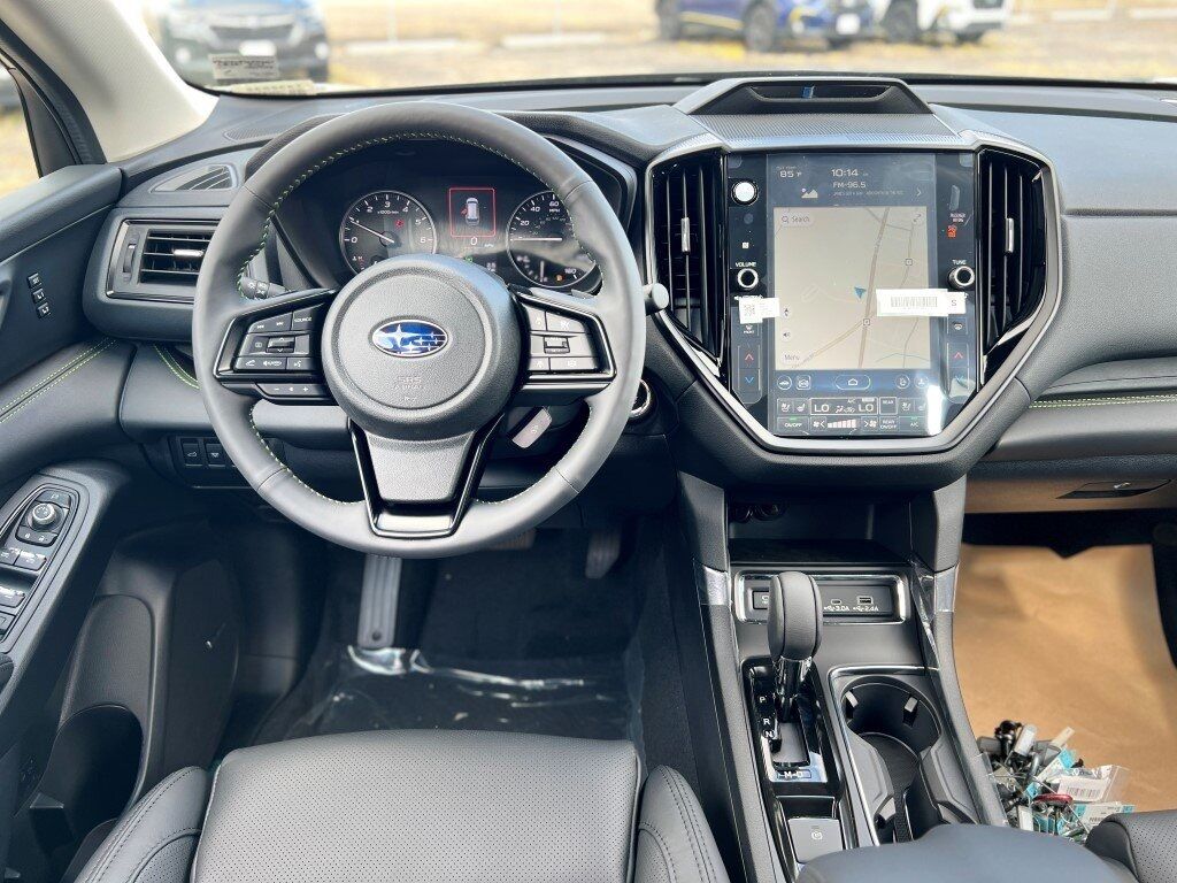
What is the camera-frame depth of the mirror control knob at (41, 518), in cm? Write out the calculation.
Edge pixels: (25, 516), (62, 516)
Physical size parallel to the image plane ≈ 3.2 cm
Apparent size = 62 - 25 = 37 px
Focal length ≈ 880 px
Depth = focal length · physical size / apparent size = 880 · 3.2 / 37 = 76.1 cm
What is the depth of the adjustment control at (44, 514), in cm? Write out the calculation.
Edge pixels: (25, 517), (64, 517)
Physical size parallel to the image plane ≈ 3.2 cm
Apparent size = 64 - 25 = 39 px
Depth = focal length · physical size / apparent size = 880 · 3.2 / 39 = 72.2 cm
